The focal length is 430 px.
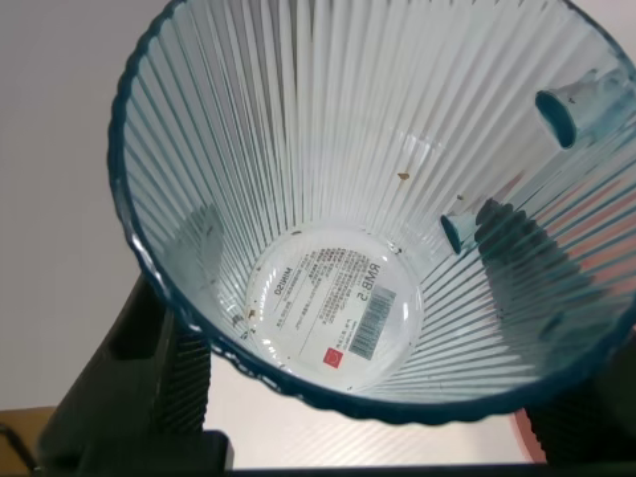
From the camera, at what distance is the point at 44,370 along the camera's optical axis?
0.337 meters

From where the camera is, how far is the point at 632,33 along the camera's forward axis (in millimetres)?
324

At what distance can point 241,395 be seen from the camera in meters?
0.327

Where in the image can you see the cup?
(390, 211)

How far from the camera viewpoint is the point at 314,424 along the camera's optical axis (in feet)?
1.001

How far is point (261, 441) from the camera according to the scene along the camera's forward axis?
0.312 m

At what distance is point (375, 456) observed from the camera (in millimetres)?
288

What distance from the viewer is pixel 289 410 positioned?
0.314 m

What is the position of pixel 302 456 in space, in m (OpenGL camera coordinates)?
(-0.011, -0.154, -0.301)

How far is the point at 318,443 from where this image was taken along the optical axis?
30.0 centimetres

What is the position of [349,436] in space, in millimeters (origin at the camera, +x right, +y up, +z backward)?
(22, -137, -297)
